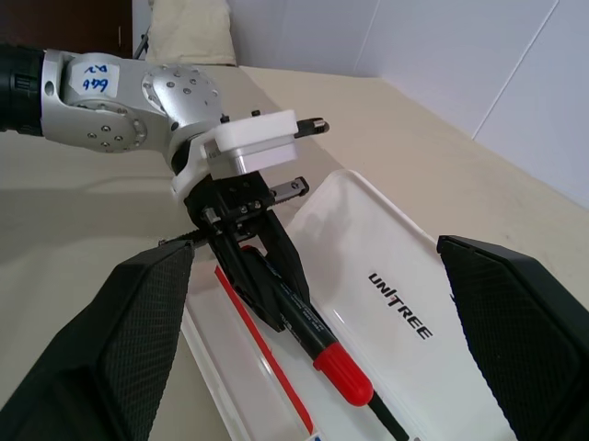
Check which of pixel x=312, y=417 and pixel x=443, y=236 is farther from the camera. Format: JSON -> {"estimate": "pixel x=312, y=417"}
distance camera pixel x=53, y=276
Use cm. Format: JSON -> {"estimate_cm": 25.1}
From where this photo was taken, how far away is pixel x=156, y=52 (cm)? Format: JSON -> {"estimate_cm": 109.0}
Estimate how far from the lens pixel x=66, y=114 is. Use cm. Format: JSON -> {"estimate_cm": 23.1}
